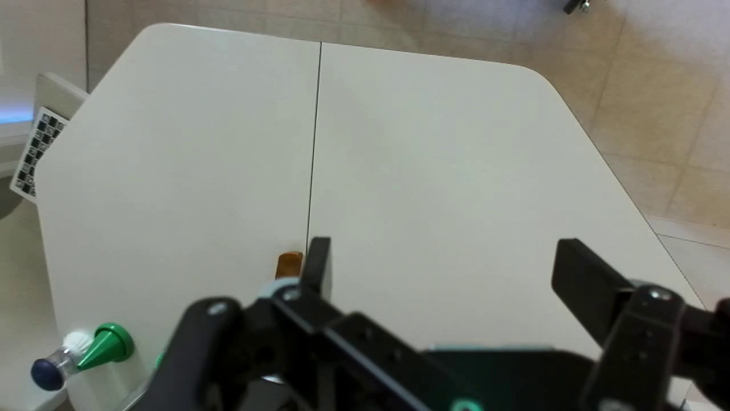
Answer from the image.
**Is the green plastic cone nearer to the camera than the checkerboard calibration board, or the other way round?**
the green plastic cone

